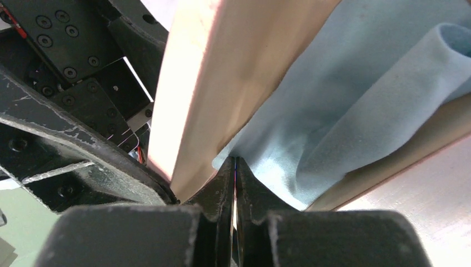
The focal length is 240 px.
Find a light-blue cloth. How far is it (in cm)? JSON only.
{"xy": [317, 122], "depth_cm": 11.6}
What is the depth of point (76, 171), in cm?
11.2
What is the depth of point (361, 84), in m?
0.097
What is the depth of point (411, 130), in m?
0.075
